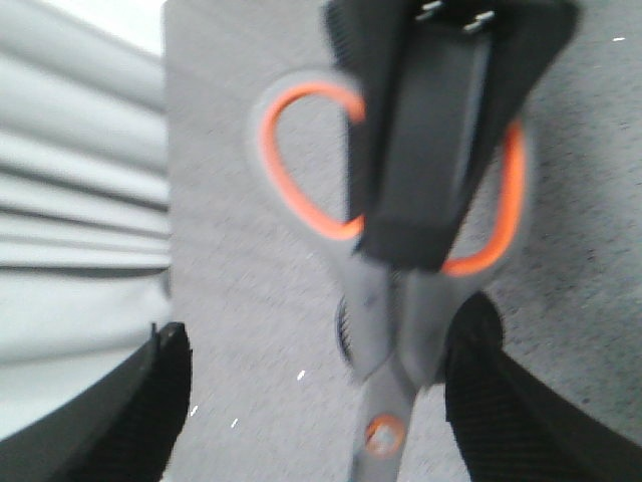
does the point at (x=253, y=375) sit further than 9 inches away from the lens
yep

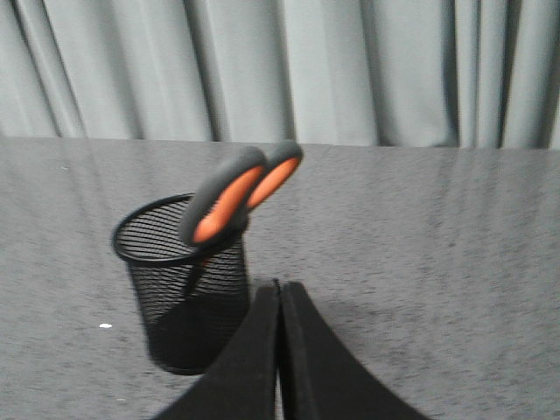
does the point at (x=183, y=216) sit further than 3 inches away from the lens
yep

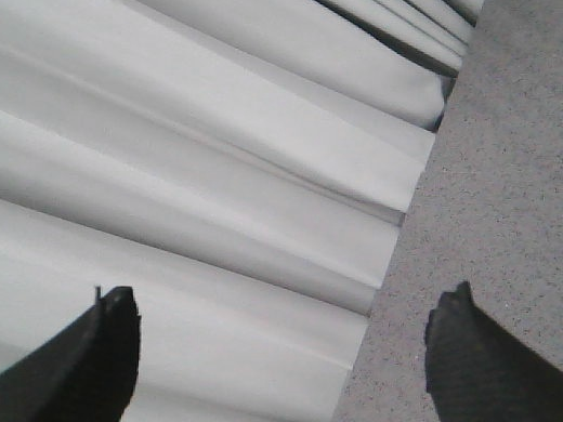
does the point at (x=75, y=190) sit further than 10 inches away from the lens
yep

